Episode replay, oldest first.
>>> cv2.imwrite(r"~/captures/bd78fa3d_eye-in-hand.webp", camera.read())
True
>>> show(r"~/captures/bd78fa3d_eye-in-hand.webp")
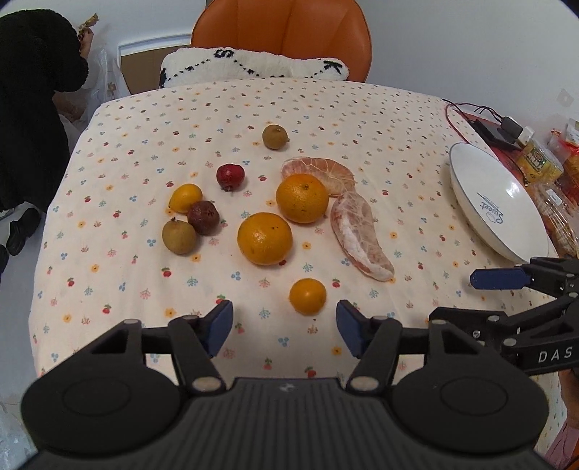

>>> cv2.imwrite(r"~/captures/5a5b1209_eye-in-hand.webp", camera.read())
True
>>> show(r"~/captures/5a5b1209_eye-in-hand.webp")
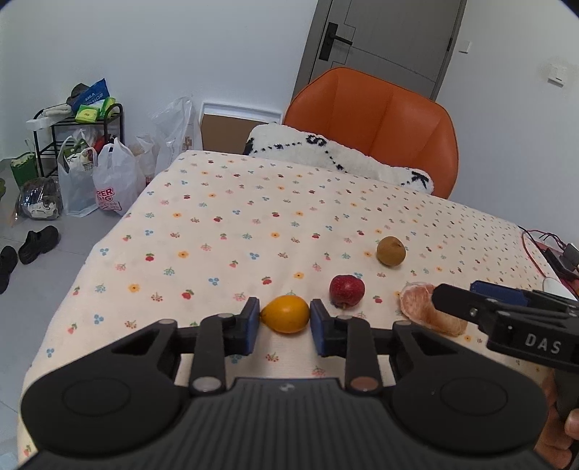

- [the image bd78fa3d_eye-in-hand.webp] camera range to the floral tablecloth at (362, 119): 0.35m
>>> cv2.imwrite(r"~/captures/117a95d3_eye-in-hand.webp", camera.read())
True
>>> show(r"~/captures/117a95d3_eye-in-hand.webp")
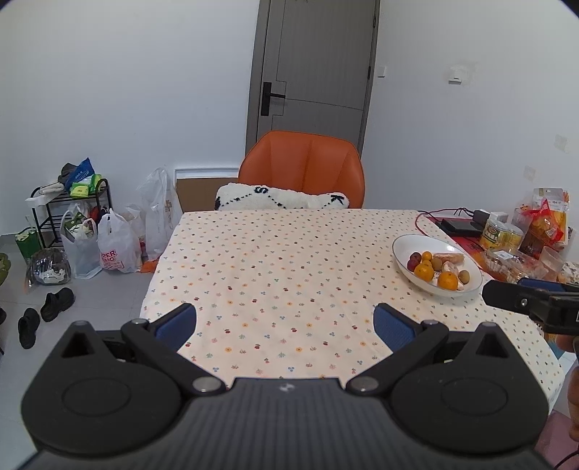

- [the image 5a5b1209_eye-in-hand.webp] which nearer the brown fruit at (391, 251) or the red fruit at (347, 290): the red fruit
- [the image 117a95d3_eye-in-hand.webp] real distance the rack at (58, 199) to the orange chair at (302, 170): 1.64m
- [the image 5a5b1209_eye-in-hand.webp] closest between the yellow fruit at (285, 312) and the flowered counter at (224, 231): the yellow fruit
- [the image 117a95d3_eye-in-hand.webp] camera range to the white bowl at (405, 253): 0.53m
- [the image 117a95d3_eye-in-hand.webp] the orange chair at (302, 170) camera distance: 1.02m
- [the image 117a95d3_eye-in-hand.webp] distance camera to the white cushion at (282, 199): 0.94m
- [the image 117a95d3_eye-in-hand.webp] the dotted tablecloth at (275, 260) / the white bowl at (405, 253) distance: 0.27m
